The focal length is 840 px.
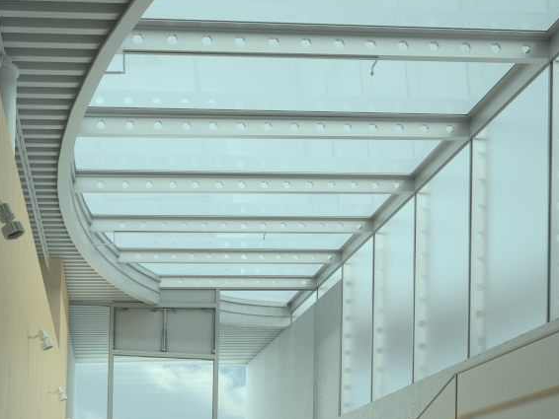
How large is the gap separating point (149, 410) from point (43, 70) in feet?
29.3

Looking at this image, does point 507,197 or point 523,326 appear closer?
point 523,326

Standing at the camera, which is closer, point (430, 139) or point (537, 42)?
point (537, 42)

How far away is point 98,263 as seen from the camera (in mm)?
13269

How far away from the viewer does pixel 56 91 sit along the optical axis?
816 centimetres

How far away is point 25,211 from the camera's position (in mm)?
7094

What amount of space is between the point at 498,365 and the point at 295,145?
19.2 ft

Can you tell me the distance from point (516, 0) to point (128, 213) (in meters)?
6.33

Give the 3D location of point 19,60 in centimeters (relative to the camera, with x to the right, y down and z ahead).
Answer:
(-214, -116, 756)

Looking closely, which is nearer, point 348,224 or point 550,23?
point 550,23

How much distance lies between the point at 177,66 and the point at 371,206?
5054 mm

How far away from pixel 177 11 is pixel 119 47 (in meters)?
0.84

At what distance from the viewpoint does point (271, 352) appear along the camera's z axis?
16229 mm

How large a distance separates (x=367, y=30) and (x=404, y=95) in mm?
1462

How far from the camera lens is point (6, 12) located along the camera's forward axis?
6.91 metres

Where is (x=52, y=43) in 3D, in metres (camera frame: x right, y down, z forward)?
(-1.80, -1.25, 7.37)

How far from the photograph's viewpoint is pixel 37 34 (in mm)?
7338

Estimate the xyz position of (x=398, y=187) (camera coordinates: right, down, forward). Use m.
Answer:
(1.63, -0.25, 12.58)

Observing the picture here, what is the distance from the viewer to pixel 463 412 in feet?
19.2

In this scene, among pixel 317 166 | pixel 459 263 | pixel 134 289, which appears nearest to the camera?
pixel 459 263

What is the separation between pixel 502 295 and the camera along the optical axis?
9.12m

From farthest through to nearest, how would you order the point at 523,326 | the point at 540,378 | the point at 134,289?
the point at 134,289 → the point at 523,326 → the point at 540,378

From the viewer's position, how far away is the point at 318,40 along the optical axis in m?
8.55
